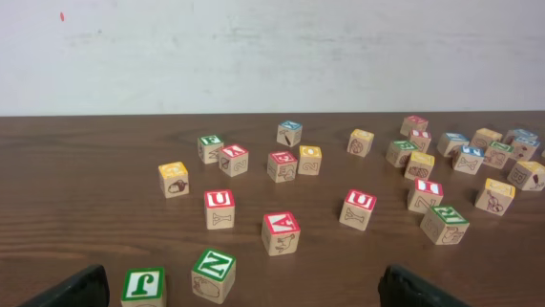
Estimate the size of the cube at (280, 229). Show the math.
True size ≈ 4.0 cm
Edges: (278, 213), (283, 253)
Apparent size = √((283 - 278)² + (253 - 213)²) = 40 px
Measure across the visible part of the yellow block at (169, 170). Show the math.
True size ≈ 3.0 cm
Edges: (160, 172), (184, 167)
Apparent size = √((184 - 160)² + (172 - 167)²) = 25 px
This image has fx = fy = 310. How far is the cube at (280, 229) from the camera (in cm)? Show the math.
Distance from the camera = focal length · true size / apparent size = 310 · 4.0 / 40 = 31.0 cm
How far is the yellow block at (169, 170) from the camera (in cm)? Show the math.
Distance from the camera = focal length · true size / apparent size = 310 · 3.0 / 25 = 37.2 cm
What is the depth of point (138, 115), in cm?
58.7
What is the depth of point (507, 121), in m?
0.646
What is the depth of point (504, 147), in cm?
46.8
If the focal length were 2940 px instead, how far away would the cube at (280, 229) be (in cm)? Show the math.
Distance from the camera = focal length · true size / apparent size = 2940 · 4.0 / 40 = 294.0 cm
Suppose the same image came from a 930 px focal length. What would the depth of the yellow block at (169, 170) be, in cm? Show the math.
Distance from the camera = focal length · true size / apparent size = 930 · 3.0 / 25 = 111.6 cm
